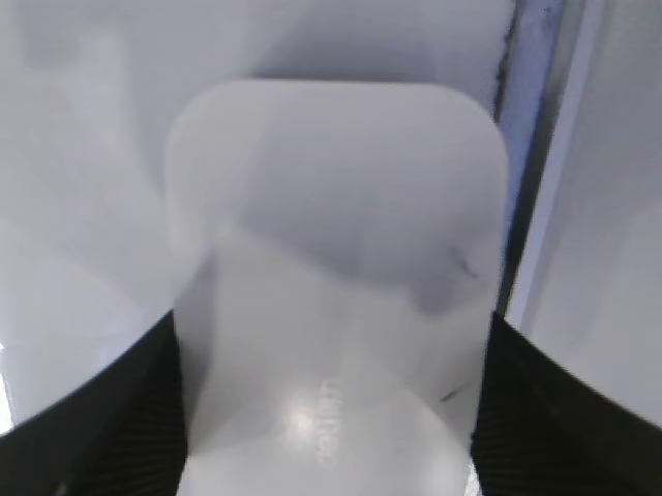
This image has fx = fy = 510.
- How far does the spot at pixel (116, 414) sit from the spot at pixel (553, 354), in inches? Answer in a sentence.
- A string stretched from the spot at pixel (553, 354) to the spot at pixel (116, 414) would measure 5.0 inches.
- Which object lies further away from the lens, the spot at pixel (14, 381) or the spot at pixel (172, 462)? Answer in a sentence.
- Of the spot at pixel (14, 381) and the spot at pixel (172, 462), the camera is farther from the spot at pixel (14, 381).
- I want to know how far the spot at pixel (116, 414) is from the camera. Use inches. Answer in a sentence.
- The spot at pixel (116, 414) is at a depth of 2.9 inches.
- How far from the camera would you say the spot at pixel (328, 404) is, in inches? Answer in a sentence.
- From the viewpoint of this photo, the spot at pixel (328, 404) is 4.0 inches away.
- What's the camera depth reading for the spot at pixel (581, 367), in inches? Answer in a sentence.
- From the viewpoint of this photo, the spot at pixel (581, 367) is 6.2 inches away.
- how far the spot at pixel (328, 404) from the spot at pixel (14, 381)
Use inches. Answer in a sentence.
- A straight line from the spot at pixel (328, 404) to the spot at pixel (14, 381) would be 3.7 inches long.
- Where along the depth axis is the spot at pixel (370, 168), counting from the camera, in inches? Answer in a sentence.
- The camera's distance to the spot at pixel (370, 168) comes out to 3.6 inches.
